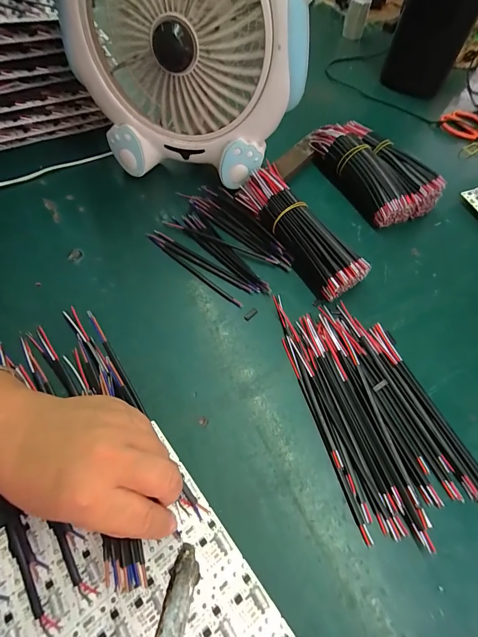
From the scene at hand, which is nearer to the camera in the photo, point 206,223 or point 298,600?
point 298,600

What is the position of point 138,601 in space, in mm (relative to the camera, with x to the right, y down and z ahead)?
(-66, 185, 208)

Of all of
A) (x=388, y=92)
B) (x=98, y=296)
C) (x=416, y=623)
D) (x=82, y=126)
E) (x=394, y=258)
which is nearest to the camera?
(x=416, y=623)

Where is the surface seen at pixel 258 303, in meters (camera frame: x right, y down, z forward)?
(0.021, -0.016, 0.335)

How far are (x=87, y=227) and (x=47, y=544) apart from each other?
31.4 centimetres

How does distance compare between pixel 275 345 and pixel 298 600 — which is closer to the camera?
pixel 298 600

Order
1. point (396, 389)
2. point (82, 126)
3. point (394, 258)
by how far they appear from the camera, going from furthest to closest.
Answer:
point (82, 126), point (394, 258), point (396, 389)

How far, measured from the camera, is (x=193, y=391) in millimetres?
283

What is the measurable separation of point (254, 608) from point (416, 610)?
0.363ft

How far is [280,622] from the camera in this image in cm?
20.9

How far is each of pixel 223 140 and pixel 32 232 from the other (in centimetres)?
24.8

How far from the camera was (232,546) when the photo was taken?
0.745 feet

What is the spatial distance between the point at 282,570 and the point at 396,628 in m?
0.08

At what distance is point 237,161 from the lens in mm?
381

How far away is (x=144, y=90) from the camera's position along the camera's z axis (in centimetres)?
40.2

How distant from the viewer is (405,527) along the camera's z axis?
0.24 metres

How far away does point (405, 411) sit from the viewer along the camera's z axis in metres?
0.28

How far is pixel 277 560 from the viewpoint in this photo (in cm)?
22.5

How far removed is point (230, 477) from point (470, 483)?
192 millimetres

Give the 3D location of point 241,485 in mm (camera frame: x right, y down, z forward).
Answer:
(2, 131, 249)

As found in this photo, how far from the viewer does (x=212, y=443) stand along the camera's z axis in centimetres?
26.3

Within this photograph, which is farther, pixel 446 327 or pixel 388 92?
pixel 388 92

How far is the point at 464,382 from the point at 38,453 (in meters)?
0.35
